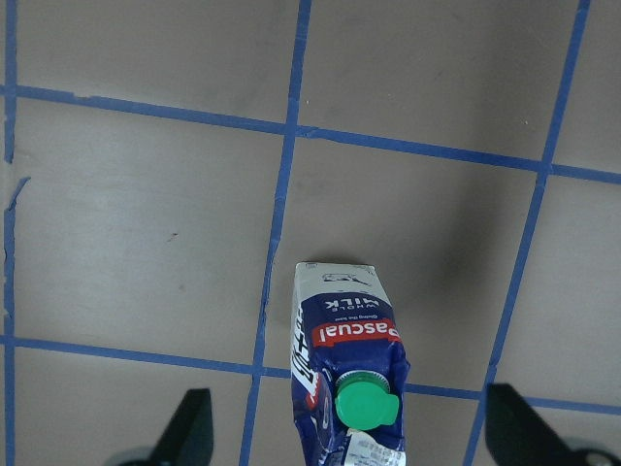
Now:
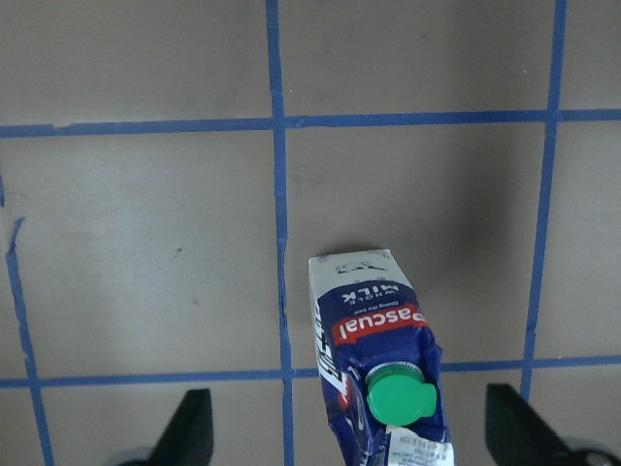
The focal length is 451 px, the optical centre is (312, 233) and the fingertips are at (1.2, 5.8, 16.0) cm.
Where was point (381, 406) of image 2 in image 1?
[347, 409]
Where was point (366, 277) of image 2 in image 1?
[350, 288]
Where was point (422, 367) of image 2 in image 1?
[390, 379]
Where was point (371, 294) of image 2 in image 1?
[352, 305]
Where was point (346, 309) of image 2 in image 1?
[328, 315]
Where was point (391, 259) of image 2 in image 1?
[375, 276]
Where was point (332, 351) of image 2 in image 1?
[309, 352]
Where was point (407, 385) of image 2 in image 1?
[373, 393]
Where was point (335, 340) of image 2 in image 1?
[314, 341]
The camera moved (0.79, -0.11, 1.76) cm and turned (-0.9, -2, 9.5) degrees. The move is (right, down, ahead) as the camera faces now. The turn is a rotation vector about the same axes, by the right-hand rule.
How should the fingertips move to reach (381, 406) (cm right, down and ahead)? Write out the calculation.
In image 1: (347, 409)
Lens distortion: small
Without the rotation = (347, 409) rotated by (0.9, 2, -9.5) degrees = (391, 392)
Parallax in y = 392 - 406 = -14 px
Pixels from centre = 392 - 233 = 159 px
Depth = (focal length * move down - pixels from centre * move ahead) / parallax = (451 * (-0.11) - 159 * 1.76) / (-14) = (-49.61 - 279.84) / (-14) = -329.45 / (-14) = 23.5 cm
Right of the camera = (x - centre x) * depth / focal length = (381 - 312) * 23.5 / 451 = 3.6 cm
Down from the camera = (y - centre y) * depth / focal length = (406 - 233) * 23.5 / 451 = 9.0 cm
Offset = (right, down, depth) - fingertips = (3.6, 9.0, 23.5) - (1.2, 5.8, 16.0) = (2.4, 3.2, 7.5) cm
Between the fingers? no
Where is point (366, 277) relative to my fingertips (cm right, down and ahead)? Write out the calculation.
In image 1: (350, 288)
Lens distortion: small
Without the rotation = (350, 288) rotated by (0.9, 2, -9.5) degrees = (374, 273)
Parallax in x = 374 - 366 = 8 px, too small to triangulate
Depth: about 31.5 cm
Right of the camera = (x - centre x) * depth / focal length = (366 - 312) * 31.5 / 451 = 3.8 cm
Down from the camera = (y - centre y) * depth / focal length = (277 - 233) * 31.5 / 451 = 3.1 cm
Offset = (right, down, depth) - fingertips = (3.8, 3.1, 31.5) - (1.2, 5.8, 16.0) = (2.6, -2.7, 15.5) cm
Between the fingers? no
